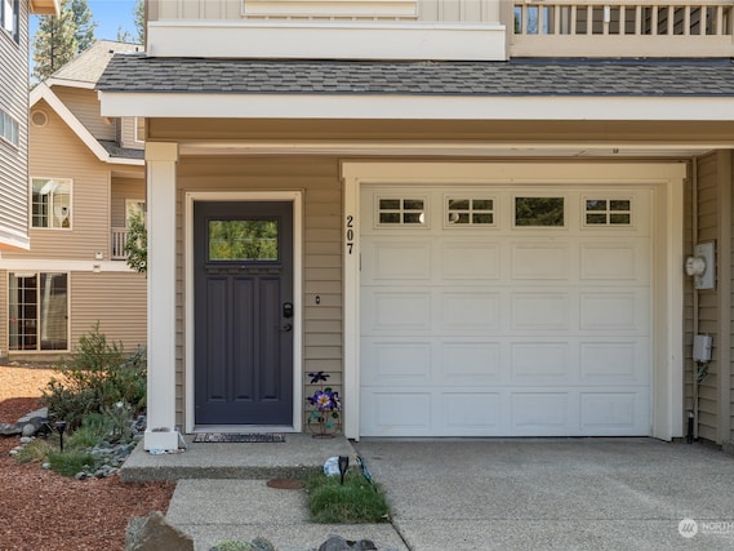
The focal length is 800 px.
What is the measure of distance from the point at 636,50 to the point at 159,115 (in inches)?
159

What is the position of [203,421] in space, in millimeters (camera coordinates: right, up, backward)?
(-1448, -1289, -7060)

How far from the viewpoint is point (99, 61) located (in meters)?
20.3

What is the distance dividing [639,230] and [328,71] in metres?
3.28

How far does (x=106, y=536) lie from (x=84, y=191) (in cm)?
1471

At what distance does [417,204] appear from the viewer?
288 inches

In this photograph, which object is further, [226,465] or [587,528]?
[226,465]

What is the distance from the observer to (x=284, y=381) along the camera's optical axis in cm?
712

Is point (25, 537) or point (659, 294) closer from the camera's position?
point (25, 537)

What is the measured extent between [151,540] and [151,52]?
171 inches

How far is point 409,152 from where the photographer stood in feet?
23.3

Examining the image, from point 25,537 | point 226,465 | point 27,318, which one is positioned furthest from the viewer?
point 27,318

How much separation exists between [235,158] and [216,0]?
1329 mm

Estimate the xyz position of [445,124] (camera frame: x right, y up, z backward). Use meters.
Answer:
(0.62, 1.18, -6.26)

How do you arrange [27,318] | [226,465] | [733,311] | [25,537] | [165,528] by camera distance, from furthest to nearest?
[27,318]
[733,311]
[226,465]
[25,537]
[165,528]

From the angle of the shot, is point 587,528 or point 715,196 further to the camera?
point 715,196

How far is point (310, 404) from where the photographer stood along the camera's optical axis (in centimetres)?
700

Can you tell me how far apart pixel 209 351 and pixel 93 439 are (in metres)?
1.22

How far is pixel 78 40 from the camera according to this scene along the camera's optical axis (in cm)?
3482

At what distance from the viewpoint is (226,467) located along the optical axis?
18.6 feet

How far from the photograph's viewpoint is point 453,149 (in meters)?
6.74

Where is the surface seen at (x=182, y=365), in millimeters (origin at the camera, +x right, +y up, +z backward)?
(-1596, -781, -6907)

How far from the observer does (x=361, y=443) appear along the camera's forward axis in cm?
706
